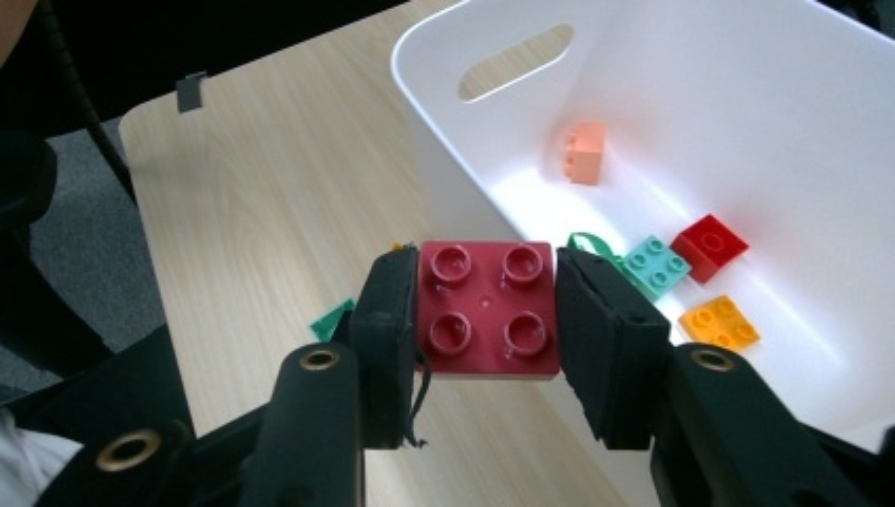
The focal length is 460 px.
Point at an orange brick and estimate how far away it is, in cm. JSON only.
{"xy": [720, 322], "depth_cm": 27.1}
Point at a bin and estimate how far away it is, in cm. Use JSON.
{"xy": [739, 104], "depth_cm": 25.8}
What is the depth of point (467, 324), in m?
0.094
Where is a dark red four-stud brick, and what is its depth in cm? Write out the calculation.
Pixel: (486, 309)
Edges: (488, 241), (488, 377)
Apparent size = 377 - 241 = 136 px
Real size ≈ 3.1 cm
Depth = focal length * real size / apparent size = 460 * 3.1 / 136 = 10.5 cm
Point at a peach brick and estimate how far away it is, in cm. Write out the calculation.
Pixel: (585, 153)
Edges: (580, 182), (588, 123)
Apparent size = sqrt((588 - 580)^2 + (182 - 123)^2) = 60 px
Real size ≈ 4.2 cm
Depth = focal length * real size / apparent size = 460 * 4.2 / 60 = 32.2 cm
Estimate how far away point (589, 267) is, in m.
0.090
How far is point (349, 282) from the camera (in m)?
0.317
